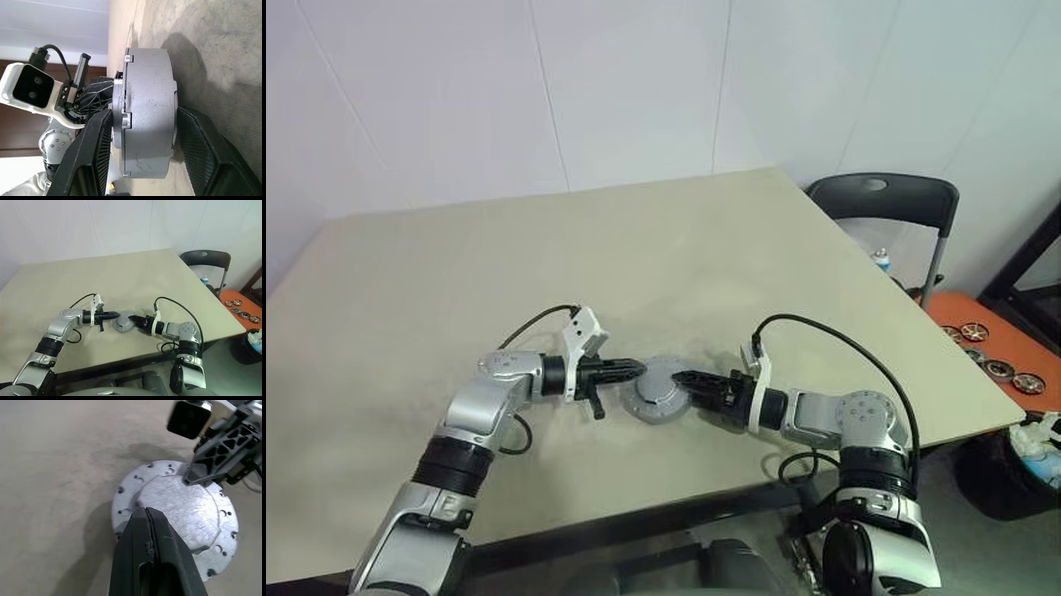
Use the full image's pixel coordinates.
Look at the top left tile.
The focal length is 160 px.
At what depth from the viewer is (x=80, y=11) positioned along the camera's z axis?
2.847 feet

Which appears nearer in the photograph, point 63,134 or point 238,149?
point 238,149

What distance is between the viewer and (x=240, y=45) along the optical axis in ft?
0.239

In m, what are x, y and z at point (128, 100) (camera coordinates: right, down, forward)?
(0.000, 0.001, 0.090)

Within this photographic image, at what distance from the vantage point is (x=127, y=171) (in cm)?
9.9

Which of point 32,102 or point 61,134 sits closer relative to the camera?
point 32,102

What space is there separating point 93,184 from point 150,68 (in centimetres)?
7.0

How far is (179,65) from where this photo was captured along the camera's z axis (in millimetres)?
122

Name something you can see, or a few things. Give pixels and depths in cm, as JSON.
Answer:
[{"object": "drum", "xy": [149, 73], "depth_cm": 9.8}]

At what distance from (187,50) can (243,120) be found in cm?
5.9

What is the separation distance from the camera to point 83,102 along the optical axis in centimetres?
18.1

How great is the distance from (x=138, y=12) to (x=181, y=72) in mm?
155

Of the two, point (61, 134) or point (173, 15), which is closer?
point (173, 15)

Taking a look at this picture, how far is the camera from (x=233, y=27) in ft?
0.250

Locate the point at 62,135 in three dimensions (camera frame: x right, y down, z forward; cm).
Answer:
(-11.4, 6.5, 27.5)

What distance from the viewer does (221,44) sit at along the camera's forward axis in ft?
0.273

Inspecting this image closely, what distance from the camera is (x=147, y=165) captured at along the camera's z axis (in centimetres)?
9.6

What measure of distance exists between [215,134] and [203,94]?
31 millimetres
